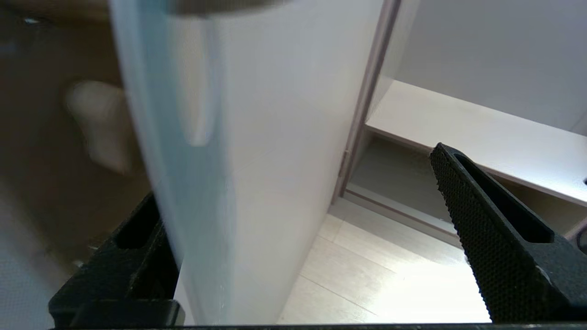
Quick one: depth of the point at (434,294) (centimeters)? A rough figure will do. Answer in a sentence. The picture puts the point at (434,294) at a depth of 103 cm.
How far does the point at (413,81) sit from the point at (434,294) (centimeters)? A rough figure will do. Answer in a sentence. The Euclidean distance from the point at (434,294) to the point at (413,81) measures 84 cm.
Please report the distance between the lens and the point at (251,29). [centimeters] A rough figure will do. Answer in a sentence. Looking through the camera, the point at (251,29) is about 27 cm away.
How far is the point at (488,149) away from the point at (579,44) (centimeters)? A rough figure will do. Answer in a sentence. A straight line from the point at (488,149) to the point at (579,44) would be 46 cm long.
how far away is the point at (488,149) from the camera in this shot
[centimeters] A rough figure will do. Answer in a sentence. The range from the camera to the point at (488,149) is 109 cm.
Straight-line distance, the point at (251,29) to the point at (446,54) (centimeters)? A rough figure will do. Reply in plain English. Straight-line distance, the point at (251,29) to the point at (446,54): 113 cm.
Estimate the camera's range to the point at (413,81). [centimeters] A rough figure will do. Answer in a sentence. The point at (413,81) lies at roughly 125 cm from the camera.
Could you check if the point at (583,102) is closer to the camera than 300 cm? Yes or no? yes
